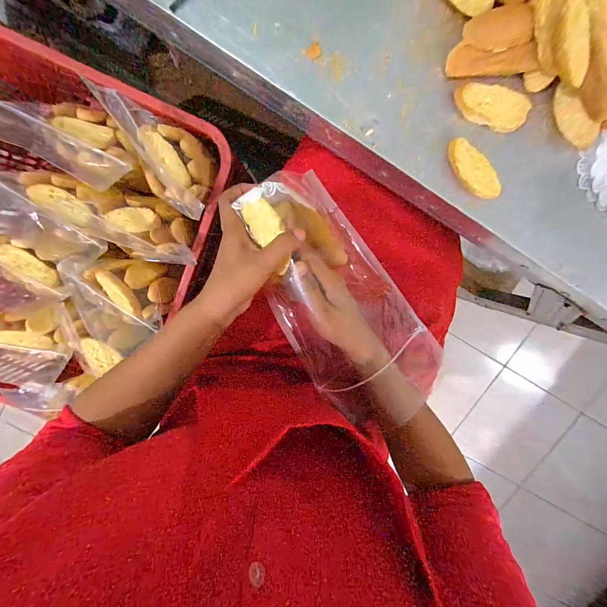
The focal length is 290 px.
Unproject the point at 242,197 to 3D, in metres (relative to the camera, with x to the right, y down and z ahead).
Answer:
(-0.064, -0.110, 0.303)

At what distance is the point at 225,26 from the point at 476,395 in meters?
1.46

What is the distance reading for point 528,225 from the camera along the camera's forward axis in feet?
1.23

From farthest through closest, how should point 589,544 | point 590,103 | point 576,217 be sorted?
point 589,544
point 576,217
point 590,103

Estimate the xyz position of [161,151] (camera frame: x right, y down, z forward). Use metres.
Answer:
(-0.211, -0.227, 0.432)

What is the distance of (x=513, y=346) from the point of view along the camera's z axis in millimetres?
1311

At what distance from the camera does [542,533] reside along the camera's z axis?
4.459ft

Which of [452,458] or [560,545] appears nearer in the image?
[452,458]

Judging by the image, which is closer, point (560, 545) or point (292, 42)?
point (292, 42)

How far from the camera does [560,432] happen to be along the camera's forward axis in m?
1.19

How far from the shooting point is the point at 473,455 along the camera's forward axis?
1.33 m

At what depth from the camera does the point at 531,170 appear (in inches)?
14.15

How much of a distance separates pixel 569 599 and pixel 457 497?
1848 mm

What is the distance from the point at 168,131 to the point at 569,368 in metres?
1.68

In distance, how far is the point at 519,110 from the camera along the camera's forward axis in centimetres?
34.0

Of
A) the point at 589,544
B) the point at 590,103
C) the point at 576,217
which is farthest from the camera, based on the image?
the point at 589,544

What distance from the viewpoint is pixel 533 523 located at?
1.38m

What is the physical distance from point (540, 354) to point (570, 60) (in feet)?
4.67

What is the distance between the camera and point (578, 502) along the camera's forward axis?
123.4 centimetres

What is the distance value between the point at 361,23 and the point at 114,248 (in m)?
0.45

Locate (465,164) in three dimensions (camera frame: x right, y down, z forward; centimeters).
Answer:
(19.4, -16.7, 34.7)

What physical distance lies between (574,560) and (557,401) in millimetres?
811
